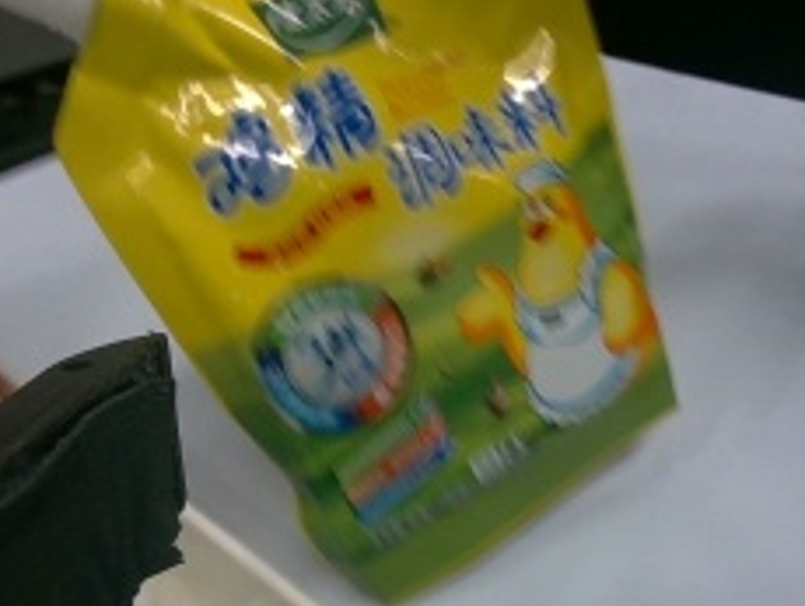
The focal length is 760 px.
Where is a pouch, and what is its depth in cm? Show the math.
Location: (400, 253)
Edge pixels: (151, 300), (585, 11)
Span in pixels = sqrt((585 - 151)^2 + (300 - 11)^2) = 521 px
Actual span ≈ 14.5 cm
Depth = focal length * actual span / span in pixels = 760 * 14.5 / 521 = 21.2 cm
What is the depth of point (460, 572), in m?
0.24
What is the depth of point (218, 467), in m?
0.27
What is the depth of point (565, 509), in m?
0.26
